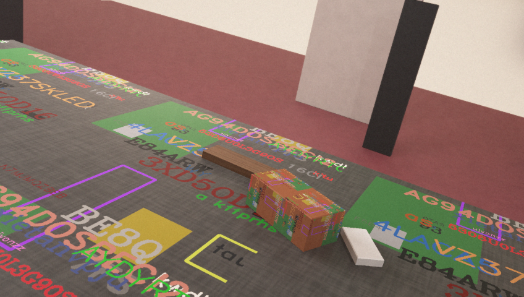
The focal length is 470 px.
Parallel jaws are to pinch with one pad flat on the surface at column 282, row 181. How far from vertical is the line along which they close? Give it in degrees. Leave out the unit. 0
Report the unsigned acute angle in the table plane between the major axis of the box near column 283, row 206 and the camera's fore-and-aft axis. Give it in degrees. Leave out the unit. 42
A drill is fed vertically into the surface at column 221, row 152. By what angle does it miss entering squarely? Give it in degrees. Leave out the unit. 0
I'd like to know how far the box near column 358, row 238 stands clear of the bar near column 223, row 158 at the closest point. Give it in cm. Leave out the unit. 11
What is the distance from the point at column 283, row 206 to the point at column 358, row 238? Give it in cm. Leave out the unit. 8
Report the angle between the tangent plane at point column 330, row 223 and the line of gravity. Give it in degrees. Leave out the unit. 0
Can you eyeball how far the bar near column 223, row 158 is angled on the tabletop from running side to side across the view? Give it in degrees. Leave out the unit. 30
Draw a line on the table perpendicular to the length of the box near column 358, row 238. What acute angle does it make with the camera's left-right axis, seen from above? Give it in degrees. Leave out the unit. 11
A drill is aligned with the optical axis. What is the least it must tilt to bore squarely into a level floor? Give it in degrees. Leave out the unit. 68
